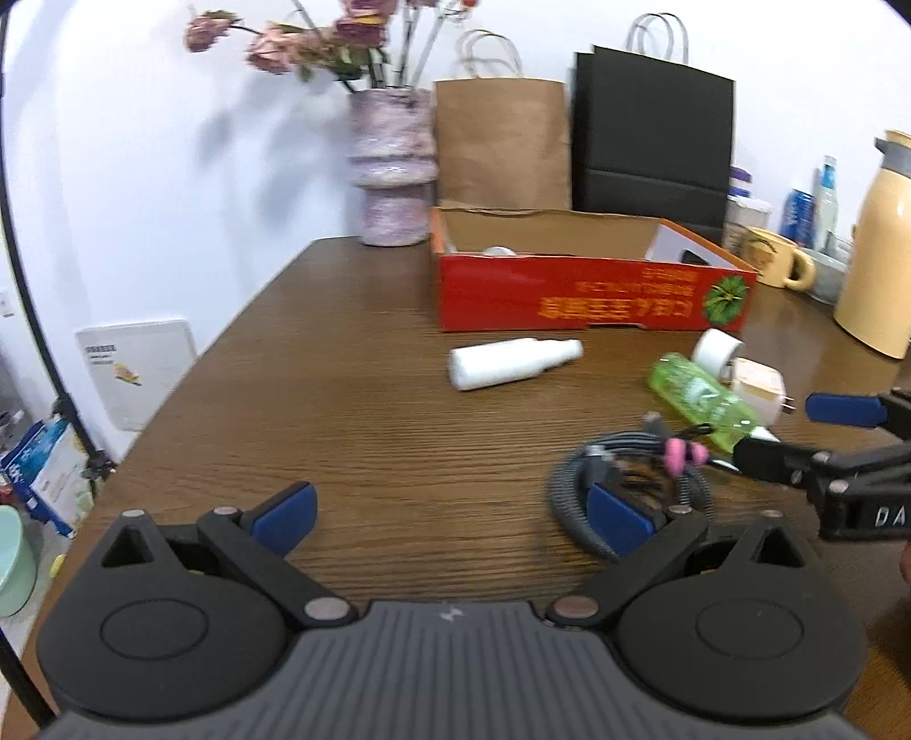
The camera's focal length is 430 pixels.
The brown paper bag @ [501, 142] is fixed in place; which horizontal direction should the black bag @ [652, 125] be shifted to reach it? left
The direction from the brown paper bag @ [501, 142] to the white spray bottle @ [512, 364] in the image: down or up? down
quick depth q: does the green bottle @ [703, 398] need to go farther from the cam or closer to the cam to get to the black bag @ [652, 125]? farther
Compared to the tape roll, which way vertically is the black bag @ [652, 125] in the image, down or up? up
